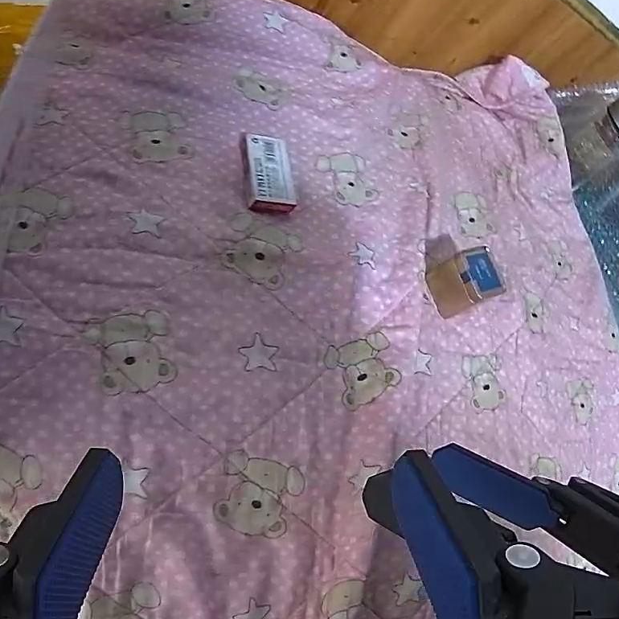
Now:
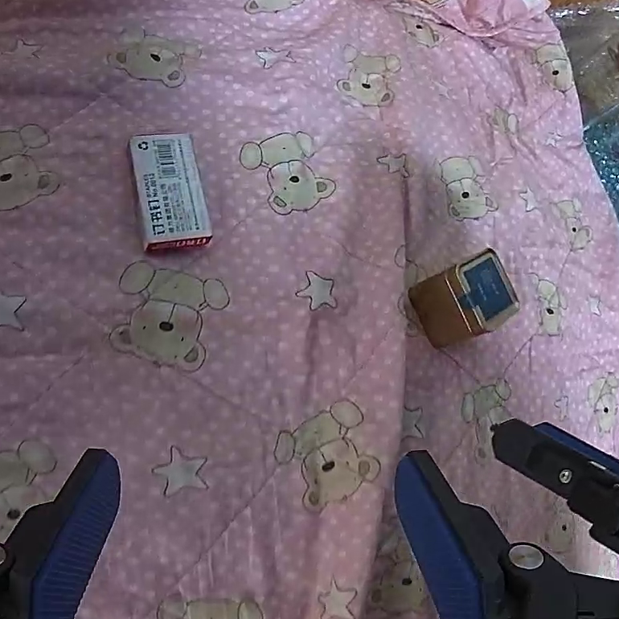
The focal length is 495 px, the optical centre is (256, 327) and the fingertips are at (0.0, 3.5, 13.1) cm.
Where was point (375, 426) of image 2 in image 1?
[398, 351]
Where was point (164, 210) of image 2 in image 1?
[266, 182]
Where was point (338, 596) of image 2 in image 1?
[365, 473]
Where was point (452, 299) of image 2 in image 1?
[456, 276]
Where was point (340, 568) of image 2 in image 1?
[368, 450]
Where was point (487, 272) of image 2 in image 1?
[483, 261]
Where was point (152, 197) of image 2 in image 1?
[259, 172]
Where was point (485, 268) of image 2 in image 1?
[482, 257]
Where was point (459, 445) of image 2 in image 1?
[458, 393]
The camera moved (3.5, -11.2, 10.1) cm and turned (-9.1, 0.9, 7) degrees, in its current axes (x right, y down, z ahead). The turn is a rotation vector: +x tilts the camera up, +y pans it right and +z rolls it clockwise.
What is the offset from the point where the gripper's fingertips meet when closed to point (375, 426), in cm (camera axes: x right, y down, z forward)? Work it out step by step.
Match in image 1: (398, 351)
Lens distortion: small
With the camera's turn undone = (398, 351) rotated by (9.1, -0.9, -7) degrees = (388, 255)
Shift in y = 255 - 426 = -171 px
Pixels from centre = 255 - 327 = -72 px
Depth = (focal length * move down - pixels from centre * move ahead) / shift = (495 * (-11.2) - (-72) * 10.1) / (-171) = (-5544 - (-727.2)) / (-171) = -4816.8 / (-171) = 28.2 cm
Right of the camera: about 7.0 cm
Down from the camera: about 5.8 cm
From the fingertips = (right, down, depth) - fingertips = (7.0, 5.8, 28.2) - (0.0, 3.5, 13.1) = (7.0, 2.3, 15.1) cm
Between the fingers? no
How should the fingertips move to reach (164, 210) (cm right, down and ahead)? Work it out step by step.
Match in image 1: (266, 182)
Lens distortion: small
With the camera's turn undone = (266, 182) rotated by (9.1, -0.9, -7) degrees = (235, 92)
Shift in y = 92 - 210 = -118 px
Pixels from centre = 92 - 327 = -235 px
Depth = (focal length * move down - pixels from centre * move ahead) / shift = (495 * (-11.2) - (-235) * 10.1) / (-118) = (-5544 - (-2373.5)) / (-118) = -3170.5 / (-118) = 26.9 cm
Right of the camera: about -5.2 cm
Down from the camera: about -6.5 cm
From the fingertips = (right, down, depth) - fingertips = (-5.2, -6.5, 26.9) - (0.0, 3.5, 13.1) = (-5.2, -10.0, 13.8) cm
Between the fingers? no
